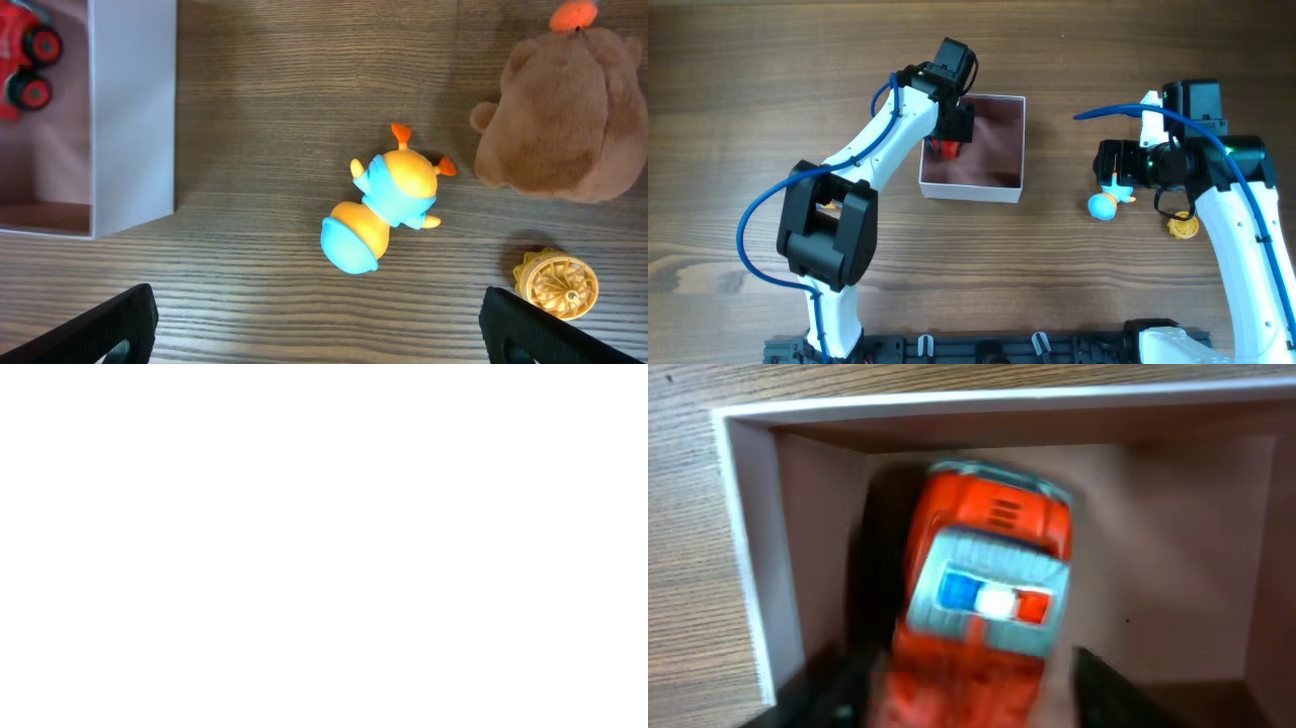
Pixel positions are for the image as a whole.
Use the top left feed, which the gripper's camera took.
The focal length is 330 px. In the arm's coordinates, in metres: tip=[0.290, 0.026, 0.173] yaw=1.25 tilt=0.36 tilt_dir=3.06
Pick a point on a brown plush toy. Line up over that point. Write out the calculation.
Brown plush toy: pixel (567, 111)
Spot straight below the gripper: (340, 211)
Error right in the image ≈ 0.127 m
Error up in the image ≈ 0.066 m
Image right, in the arm's axes = (cos(yaw), sin(yaw)) = (cos(1.25), sin(1.25)) = (0.315, 0.949)
Image up, in the arm's axes = (-sin(yaw), cos(yaw)) = (-0.949, 0.315)
Move = error right × image right + error up × image up = 0.127 × (0.315, 0.949) + 0.066 × (-0.949, 0.315) = (-0.023, 0.141) m
Target = tip + move = (0.290, 0.026) + (-0.023, 0.141) = (0.267, 0.167) m
Length of the move = √((-0.023)² + 0.141²) = 0.143 m
Already lined up (within 0.02 m)? 0.143 ≥ 0.02, so no
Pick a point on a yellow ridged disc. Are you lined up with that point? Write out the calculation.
Yellow ridged disc: pixel (556, 286)
Spot straight below the gripper: (340, 211)
Error right in the image ≈ 0.160 m
Error up in the image ≈ -0.054 m
Image right, in the arm's axes = (cos(yaw), sin(yaw)) = (cos(1.25), sin(1.25)) = (0.315, 0.949)
Image up, in the arm's axes = (-sin(yaw), cos(yaw)) = (-0.949, 0.315)
Move = error right × image right + error up × image up = 0.160 × (0.315, 0.949) + (-0.054) × (-0.949, 0.315) = (0.102, 0.135) m
Target = tip + move = (0.290, 0.026) + (0.102, 0.135) = (0.392, 0.161) m
Length of the move = √(0.102² + 0.135²) = 0.169 m
Lined up (within 0.02 m)? 0.169 ≥ 0.02, so no
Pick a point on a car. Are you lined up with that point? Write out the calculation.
Car: pixel (24, 61)
Spot straight below the gripper: (340, 211)
Error right in the image ≈ -0.264 m
Error up in the image ≈ 0.120 m
Image right, in the arm's axes = (cos(yaw), sin(yaw)) = (cos(1.25), sin(1.25)) = (0.315, 0.949)
Image up, in the arm's axes = (-sin(yaw), cos(yaw)) = (-0.949, 0.315)
Move = error right × image right + error up × image up = -0.264 × (0.315, 0.949) + 0.120 × (-0.949, 0.315) = (-0.197, -0.213) m
Target = tip + move = (0.290, 0.026) + (-0.197, -0.213) = (0.093, -0.187) m
Length of the move = √((-0.197)² + (-0.213)²) = 0.290 m
Lined up (within 0.02 m)? 0.290 ≥ 0.02, so no
